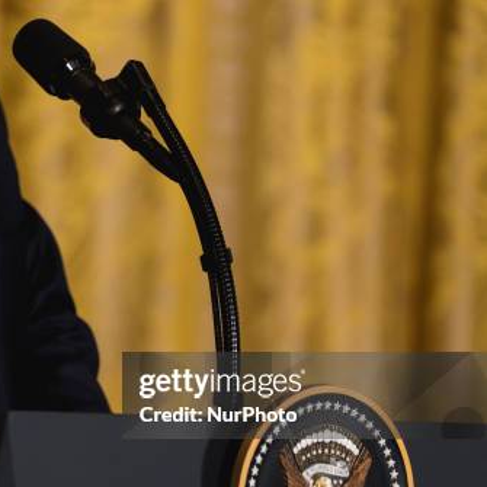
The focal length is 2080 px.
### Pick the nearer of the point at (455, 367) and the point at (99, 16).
point at (455, 367)

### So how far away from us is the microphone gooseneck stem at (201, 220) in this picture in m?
1.79

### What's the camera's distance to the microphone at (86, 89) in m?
1.86

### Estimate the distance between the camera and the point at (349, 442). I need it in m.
1.54

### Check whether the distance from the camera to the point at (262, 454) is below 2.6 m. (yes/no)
Yes

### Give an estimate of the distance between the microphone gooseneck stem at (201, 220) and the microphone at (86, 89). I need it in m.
0.17

